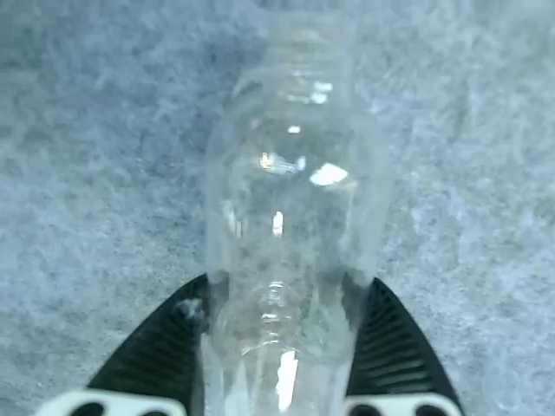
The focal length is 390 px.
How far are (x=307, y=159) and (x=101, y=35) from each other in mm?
59

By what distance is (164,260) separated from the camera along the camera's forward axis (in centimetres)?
12.5

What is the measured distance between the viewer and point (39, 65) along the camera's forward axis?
10.0 centimetres

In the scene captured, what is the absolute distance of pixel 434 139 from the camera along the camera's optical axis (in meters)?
0.102

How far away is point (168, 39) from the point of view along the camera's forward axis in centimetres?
9.5

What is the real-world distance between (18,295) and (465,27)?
0.521ft

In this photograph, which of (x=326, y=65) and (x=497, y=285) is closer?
(x=326, y=65)

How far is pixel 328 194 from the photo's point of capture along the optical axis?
105 millimetres

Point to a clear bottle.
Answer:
[290, 172]

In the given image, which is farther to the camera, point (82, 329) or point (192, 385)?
point (82, 329)

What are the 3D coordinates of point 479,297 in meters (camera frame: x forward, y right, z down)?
(0.123, 0.060, 0.028)

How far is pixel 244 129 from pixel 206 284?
1.77 inches

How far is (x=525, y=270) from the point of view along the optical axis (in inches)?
4.64

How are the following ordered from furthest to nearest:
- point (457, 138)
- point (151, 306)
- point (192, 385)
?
point (151, 306), point (457, 138), point (192, 385)

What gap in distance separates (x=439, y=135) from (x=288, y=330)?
0.073 m

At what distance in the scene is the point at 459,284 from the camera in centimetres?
12.2

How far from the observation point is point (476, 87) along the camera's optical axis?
0.095m

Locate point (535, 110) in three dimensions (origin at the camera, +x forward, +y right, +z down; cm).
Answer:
(9.7, 6.1, -2.4)
